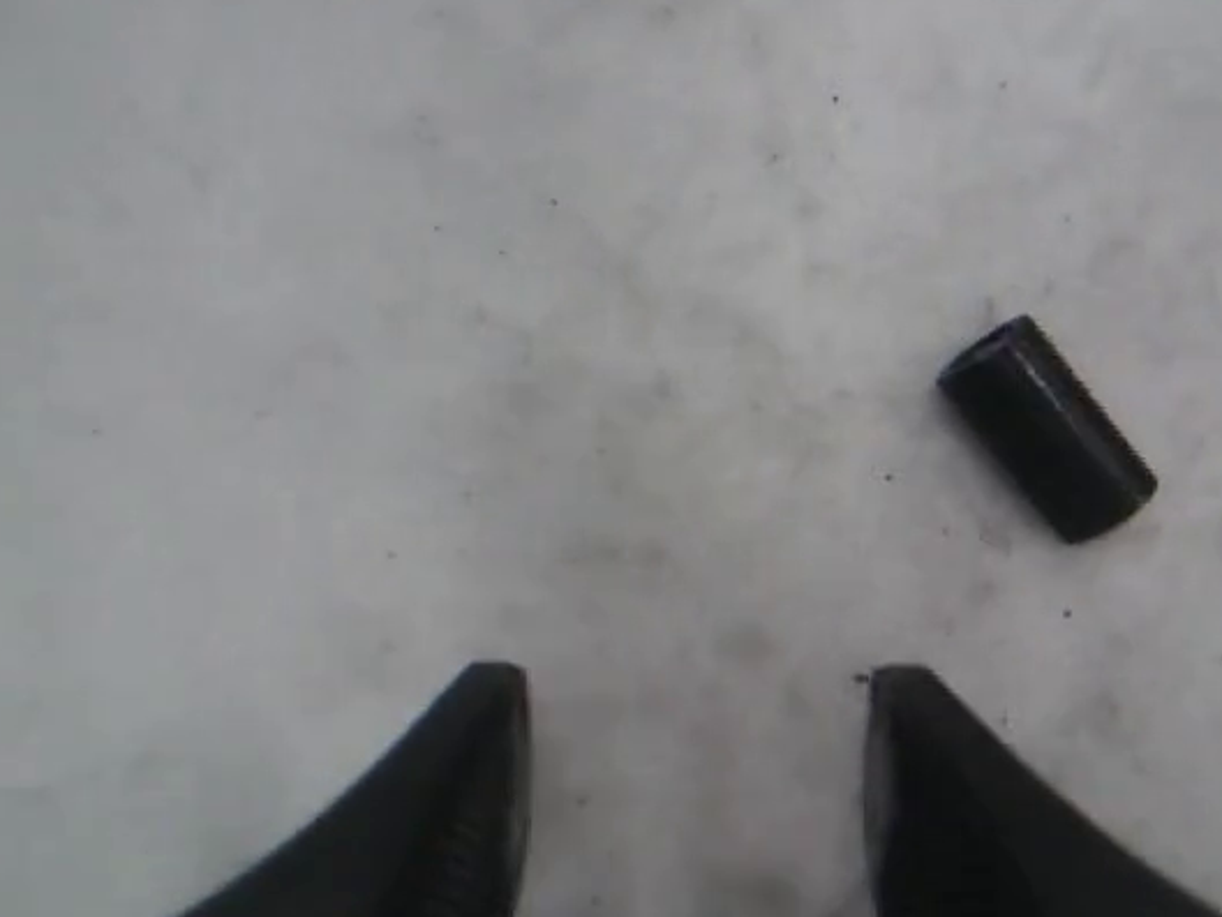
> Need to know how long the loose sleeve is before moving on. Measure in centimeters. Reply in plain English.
I'd say 4 centimetres.
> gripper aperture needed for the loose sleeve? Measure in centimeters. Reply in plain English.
My estimate is 2 centimetres.
